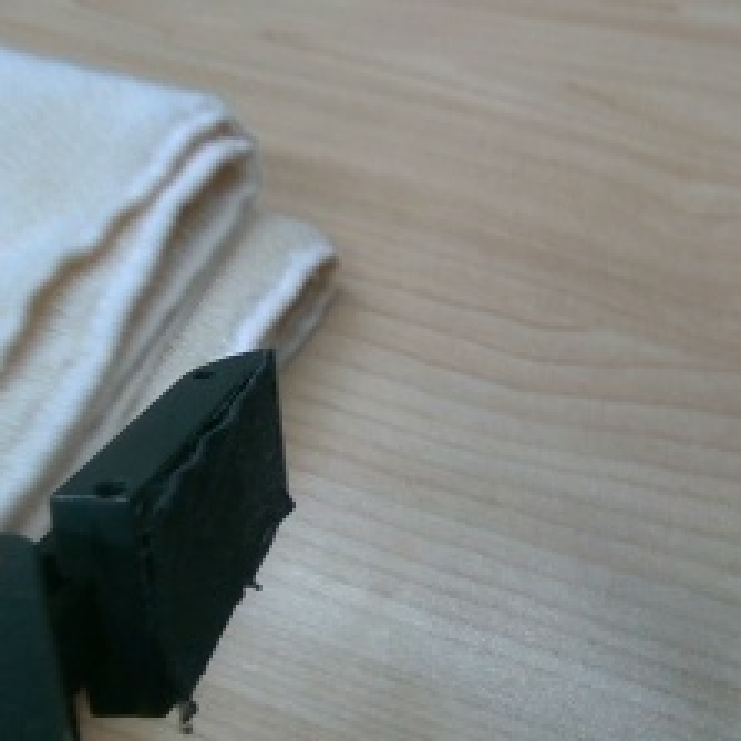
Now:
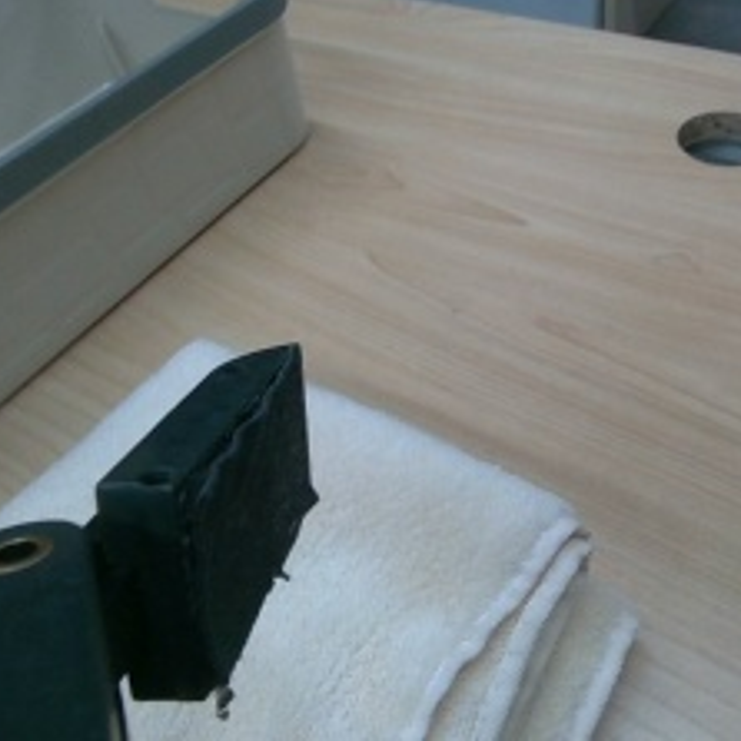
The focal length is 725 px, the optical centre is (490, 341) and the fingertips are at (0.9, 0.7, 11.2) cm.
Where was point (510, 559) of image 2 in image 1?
[144, 150]
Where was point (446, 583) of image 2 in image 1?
[65, 187]
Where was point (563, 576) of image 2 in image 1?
[206, 165]
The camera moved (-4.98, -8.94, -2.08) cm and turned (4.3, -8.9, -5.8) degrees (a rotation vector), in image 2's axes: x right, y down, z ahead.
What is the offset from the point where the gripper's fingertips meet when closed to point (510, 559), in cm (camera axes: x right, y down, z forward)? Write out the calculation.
In image 1: (144, 150)
Lens distortion: small
With the camera's turn undone = (144, 150) rotated by (-4.3, 8.9, 5.8) degrees = (295, 190)
Shift in y = 190 - 559 = -369 px
Pixels from centre = 190 - 341 = -151 px
Depth = (focal length * move down - pixels from centre * move ahead) / shift = (725 * (-8.94) - (-151) * (-2.08)) / (-369) = (-6481.5 - 314.08) / (-369) = -6795.58 / (-369) = 18.4 cm
Right of the camera = (x - centre x) * depth / focal length = (510 - 490) * 18.4 / 725 = 0.5 cm
Down from the camera = (y - centre y) * depth / focal length = (559 - 341) * 18.4 / 725 = 5.5 cm
From the fingertips = (right, down, depth) - fingertips = (0.5, 5.5, 18.4) - (0.9, 0.7, 11.2) = (-0.4, 4.8, 7.2) cm
Between the fingers? no
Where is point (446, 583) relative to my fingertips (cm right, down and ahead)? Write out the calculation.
In image 1: (65, 187)
Lens distortion: small
With the camera's turn undone = (65, 187) rotated by (-4.3, 8.9, 5.8) degrees = (222, 219)
Shift in y = 219 - 583 = -364 px
Pixels from centre = 219 - 341 = -122 px
Depth = (focal length * move down - pixels from centre * move ahead) / shift = (725 * (-8.94) - (-122) * (-2.08)) / (-364) = (-6481.5 - 253.76) / (-364) = -6735.26 / (-364) = 18.5 cm
Right of the camera = (x - centre x) * depth / focal length = (446 - 490) * 18.5 / 725 = -1.1 cm
Down from the camera = (y - centre y) * depth / focal length = (583 - 341) * 18.5 / 725 = 6.2 cm
From the fingertips = (right, down, depth) - fingertips = (-1.1, 6.2, 18.5) - (0.9, 0.7, 11.2) = (-2.0, 5.5, 7.3) cm
Between the fingers? no
